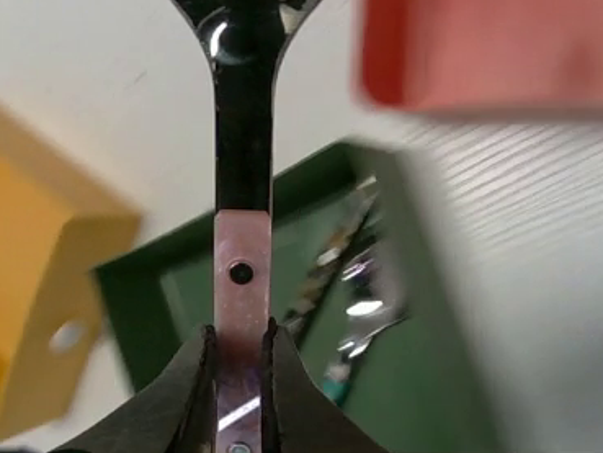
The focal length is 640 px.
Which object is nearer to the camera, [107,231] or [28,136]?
[107,231]

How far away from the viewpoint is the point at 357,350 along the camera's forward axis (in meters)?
0.351

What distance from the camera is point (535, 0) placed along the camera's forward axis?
30.5cm

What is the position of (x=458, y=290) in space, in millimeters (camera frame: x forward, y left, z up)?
(326, -79, -33)

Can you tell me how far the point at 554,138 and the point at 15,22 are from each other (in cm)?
39.5

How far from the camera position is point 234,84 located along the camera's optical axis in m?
0.124

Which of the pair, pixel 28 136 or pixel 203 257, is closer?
pixel 203 257

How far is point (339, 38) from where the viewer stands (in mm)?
353

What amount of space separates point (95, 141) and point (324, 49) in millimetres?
184

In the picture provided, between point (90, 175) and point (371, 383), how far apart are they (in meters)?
0.245

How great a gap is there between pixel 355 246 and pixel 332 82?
0.295 ft

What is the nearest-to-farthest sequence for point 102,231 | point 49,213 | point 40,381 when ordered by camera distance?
1. point 102,231
2. point 40,381
3. point 49,213

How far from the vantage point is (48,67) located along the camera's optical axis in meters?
0.467

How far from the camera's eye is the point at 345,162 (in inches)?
12.28

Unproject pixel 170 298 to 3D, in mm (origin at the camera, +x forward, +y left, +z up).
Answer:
(417, 86, -48)

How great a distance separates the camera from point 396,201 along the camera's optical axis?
0.305 metres

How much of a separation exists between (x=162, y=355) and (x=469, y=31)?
0.254 m

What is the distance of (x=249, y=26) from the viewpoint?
0.123m

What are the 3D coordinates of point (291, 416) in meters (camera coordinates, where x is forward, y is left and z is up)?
(0.091, 0.001, -0.027)

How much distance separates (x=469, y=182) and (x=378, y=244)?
0.056m

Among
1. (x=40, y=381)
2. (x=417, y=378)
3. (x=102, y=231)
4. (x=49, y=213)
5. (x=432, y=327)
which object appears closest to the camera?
(x=432, y=327)

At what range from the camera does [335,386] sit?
1.139ft

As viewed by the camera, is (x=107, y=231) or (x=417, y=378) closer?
(x=417, y=378)
